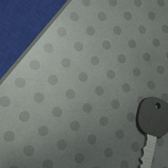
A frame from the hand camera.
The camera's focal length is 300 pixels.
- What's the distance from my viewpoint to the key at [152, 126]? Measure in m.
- approx. 0.187 metres
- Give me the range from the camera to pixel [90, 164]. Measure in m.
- approx. 0.173 metres
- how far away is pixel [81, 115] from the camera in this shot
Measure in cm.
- approx. 17.6 centimetres
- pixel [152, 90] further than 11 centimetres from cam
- yes
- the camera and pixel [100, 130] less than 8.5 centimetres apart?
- no
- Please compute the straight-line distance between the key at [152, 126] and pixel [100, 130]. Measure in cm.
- approx. 3.4 centimetres
